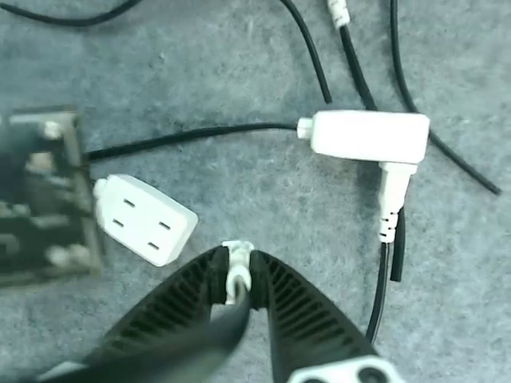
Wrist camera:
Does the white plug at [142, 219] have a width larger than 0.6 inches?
yep
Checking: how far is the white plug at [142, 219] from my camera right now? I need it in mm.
179
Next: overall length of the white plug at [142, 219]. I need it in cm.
5.5
